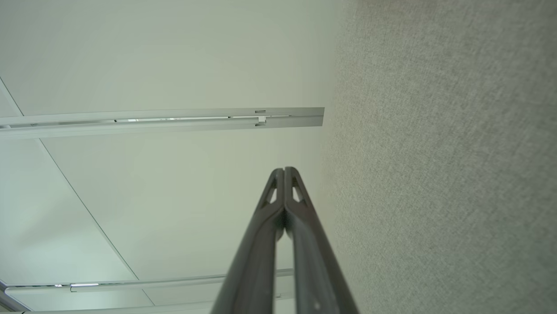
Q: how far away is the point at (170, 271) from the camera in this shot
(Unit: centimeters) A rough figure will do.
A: 114 cm
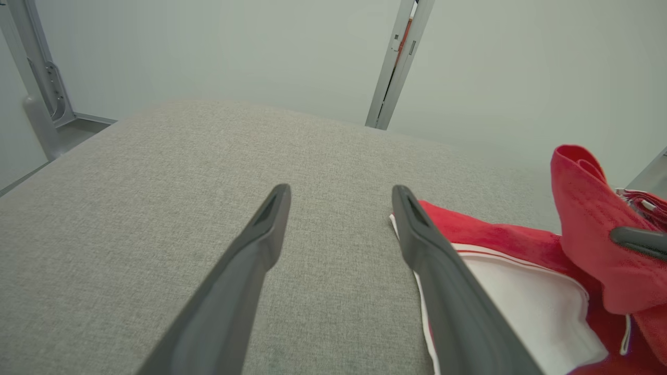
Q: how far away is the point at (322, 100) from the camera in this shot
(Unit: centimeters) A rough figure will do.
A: 76 cm
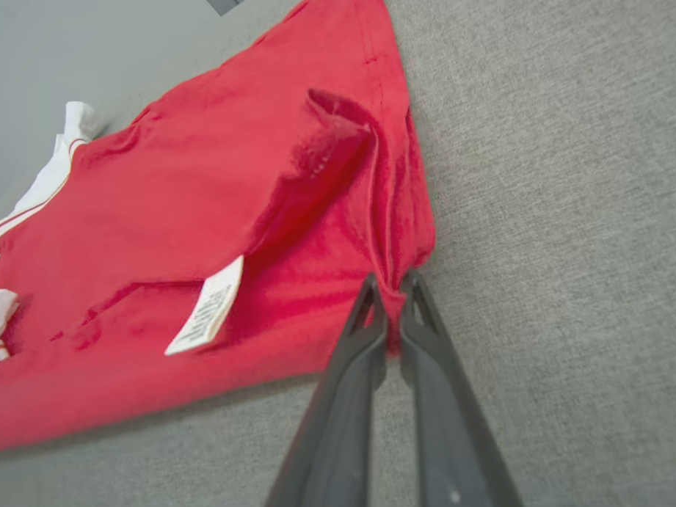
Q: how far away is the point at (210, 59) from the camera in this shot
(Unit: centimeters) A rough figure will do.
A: 29 cm
